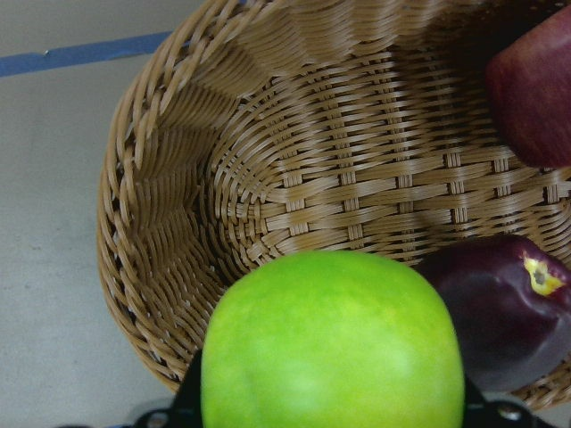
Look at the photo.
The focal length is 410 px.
Prompt: Depth order question: does point x=454, y=134 come after point x=384, y=403 going away from the camera?
(A) Yes
(B) No
Response: A

Prompt: Let me check the distance from point x=28, y=385 to point x=78, y=69.
(A) 12.1 cm
(B) 20.2 cm
(C) 33.8 cm
(D) 7.2 cm
Response: B

Prompt: Can you measure point x=536, y=207 to point x=454, y=134?
(A) 6.9 cm
(B) 11.1 cm
Response: A

Prompt: Point x=78, y=69 is how far from the camera?
(A) 22.8 cm
(B) 14.1 cm
Response: A

Prompt: How far back from the lens is point x=28, y=385?
(A) 17.4 cm
(B) 26.6 cm
Response: B

